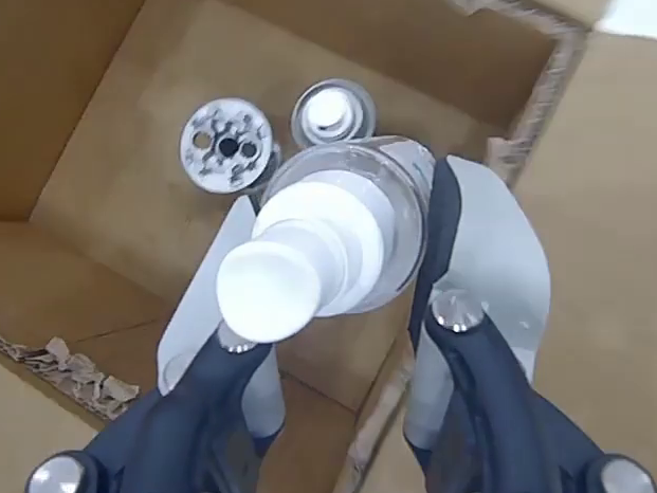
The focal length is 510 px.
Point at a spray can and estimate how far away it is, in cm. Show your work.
Pixel: (334, 110)
Opposite edges: (291, 118), (373, 103)
Size in pixels = √((373 - 291)² + (118 - 103)²) = 83 px
Physical size ≈ 4.4 cm
Distance from the camera = focal length × physical size / size in pixels = 510 × 4.4 / 83 = 27.0 cm
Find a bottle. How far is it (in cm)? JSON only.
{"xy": [348, 222], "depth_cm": 9.6}
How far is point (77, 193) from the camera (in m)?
0.386
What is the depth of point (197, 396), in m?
0.078
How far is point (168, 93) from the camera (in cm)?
38.7
